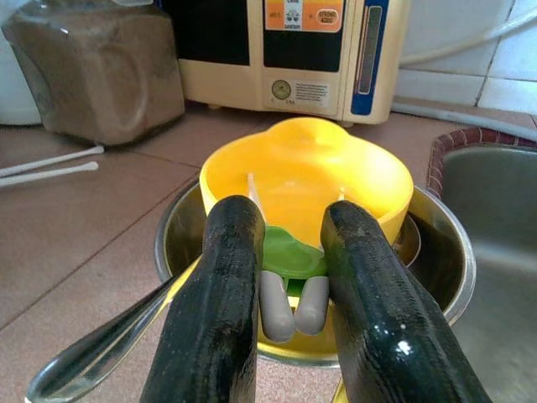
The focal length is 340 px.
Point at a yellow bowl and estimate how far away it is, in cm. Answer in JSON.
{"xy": [306, 164], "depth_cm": 22.8}
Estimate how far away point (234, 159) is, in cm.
20.9
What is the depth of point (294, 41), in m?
0.299
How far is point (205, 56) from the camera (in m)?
0.340
